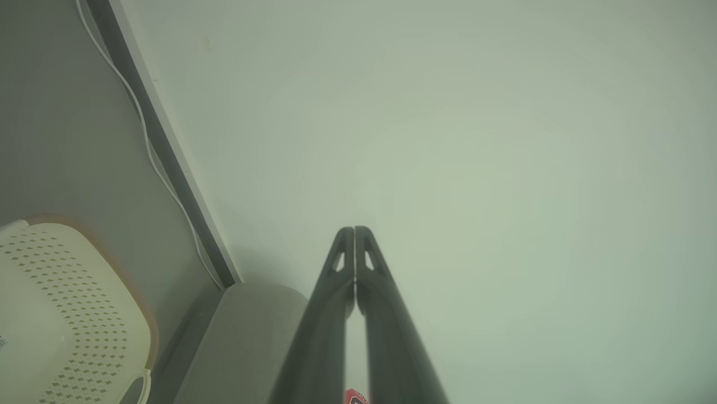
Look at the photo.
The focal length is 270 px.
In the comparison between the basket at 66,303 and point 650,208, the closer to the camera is the basket at 66,303.
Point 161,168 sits 66.1 cm from the camera.
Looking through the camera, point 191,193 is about 72.2 cm away.
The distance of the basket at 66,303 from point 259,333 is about 34.6 cm.
